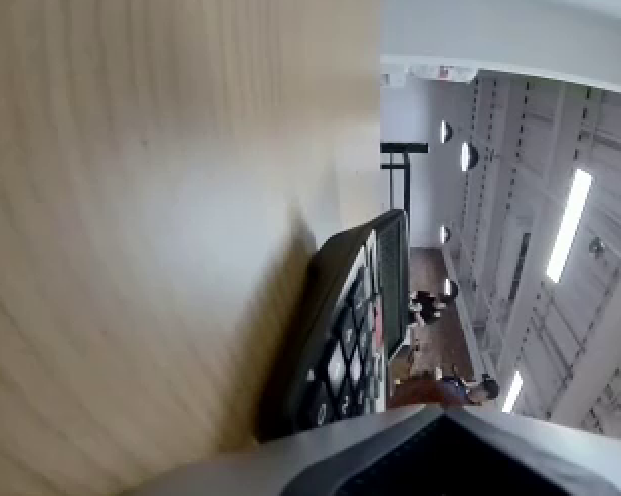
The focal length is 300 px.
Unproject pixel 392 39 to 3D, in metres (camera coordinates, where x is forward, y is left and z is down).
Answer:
(0.984, -0.246, -0.785)

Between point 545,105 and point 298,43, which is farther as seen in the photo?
point 545,105

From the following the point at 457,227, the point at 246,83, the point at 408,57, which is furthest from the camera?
the point at 457,227

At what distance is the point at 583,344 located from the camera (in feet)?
7.69

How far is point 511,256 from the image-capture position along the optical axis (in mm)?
3868

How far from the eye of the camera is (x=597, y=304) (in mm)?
2121

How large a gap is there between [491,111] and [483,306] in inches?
134.53

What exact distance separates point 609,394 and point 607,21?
10.874 ft

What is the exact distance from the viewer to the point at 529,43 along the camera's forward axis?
0.82 m

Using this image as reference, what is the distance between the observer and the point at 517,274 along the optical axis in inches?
150.34

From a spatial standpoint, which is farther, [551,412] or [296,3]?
[551,412]

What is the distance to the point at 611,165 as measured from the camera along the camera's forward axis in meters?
1.88

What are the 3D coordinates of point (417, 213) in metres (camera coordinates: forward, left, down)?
(5.072, -1.824, -0.623)

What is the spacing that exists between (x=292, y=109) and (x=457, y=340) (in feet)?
16.99

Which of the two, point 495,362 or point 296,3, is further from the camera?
point 495,362

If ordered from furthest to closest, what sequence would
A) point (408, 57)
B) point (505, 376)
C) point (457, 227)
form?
1. point (457, 227)
2. point (505, 376)
3. point (408, 57)

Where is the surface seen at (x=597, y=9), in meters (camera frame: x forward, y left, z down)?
(0.562, -0.882, -0.890)

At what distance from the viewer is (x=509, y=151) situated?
3874 millimetres

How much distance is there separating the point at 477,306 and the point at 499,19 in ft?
14.99

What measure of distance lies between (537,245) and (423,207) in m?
2.19

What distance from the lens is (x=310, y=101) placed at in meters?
0.16

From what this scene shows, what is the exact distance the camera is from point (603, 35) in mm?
672

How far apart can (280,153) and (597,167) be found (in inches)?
140.71
